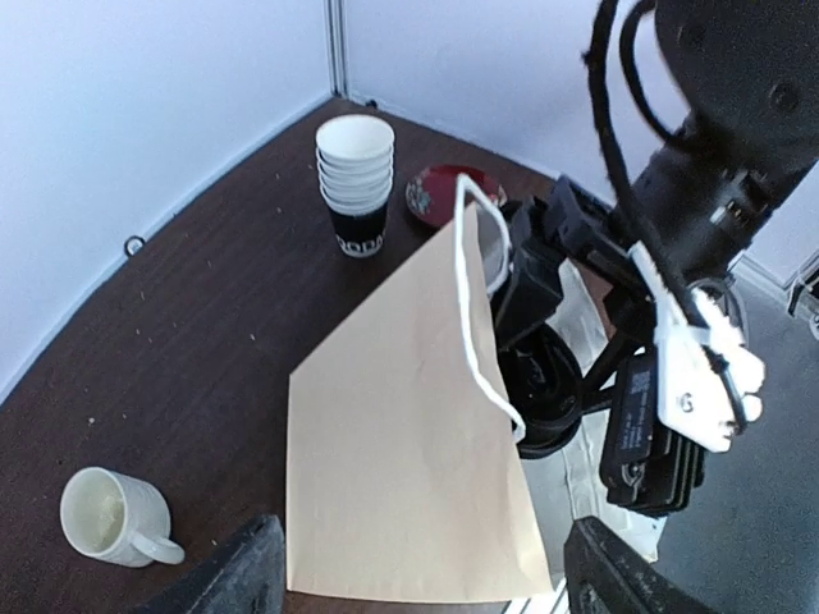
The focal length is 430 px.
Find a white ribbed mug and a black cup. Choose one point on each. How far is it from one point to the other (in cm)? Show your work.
White ribbed mug: at (111, 502), depth: about 35.5 cm
Black cup: at (360, 233), depth: about 53.7 cm
Gap in the image plane: about 40.1 cm
Depth gap = 53.7 - 35.5 = 18.2 cm
Total distance = sqrt(gap in the image plane^2 + depth gap^2) = sqrt(40.1^2 + 18.2^2) = 44.0 cm
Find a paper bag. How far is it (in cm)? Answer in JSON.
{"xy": [411, 504], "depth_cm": 22.3}
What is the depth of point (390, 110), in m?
0.852
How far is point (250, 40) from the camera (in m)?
0.595
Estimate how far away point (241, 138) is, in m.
0.712
